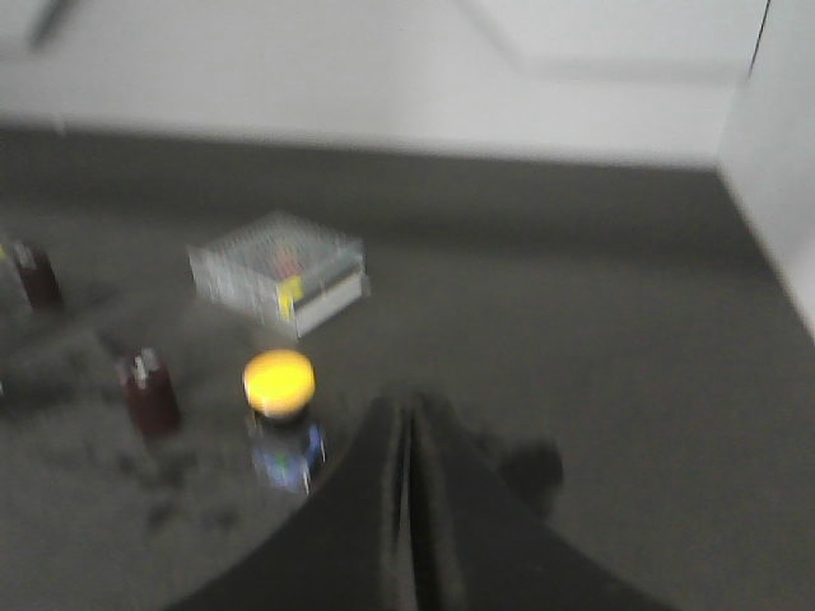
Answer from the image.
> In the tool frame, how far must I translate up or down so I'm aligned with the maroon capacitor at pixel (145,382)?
0.128 m down
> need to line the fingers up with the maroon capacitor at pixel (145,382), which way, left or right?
Left
